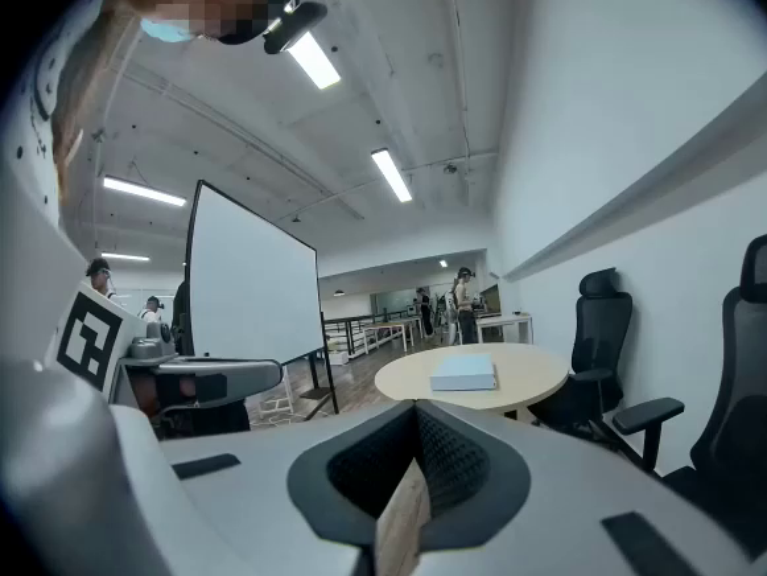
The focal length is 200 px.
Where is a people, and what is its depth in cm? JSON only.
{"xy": [462, 293], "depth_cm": 293.9}
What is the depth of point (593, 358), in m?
0.963
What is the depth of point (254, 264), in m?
0.934
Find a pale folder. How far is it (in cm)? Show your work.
Location: (458, 374)
Endpoints: (433, 372), (494, 372)
Apparent size = 494 - 433 = 61 px
True size ~ 23.3 cm
Depth = focal length * true size / apparent size = 200 * 23.3 / 61 = 76.4 cm
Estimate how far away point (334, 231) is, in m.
4.699
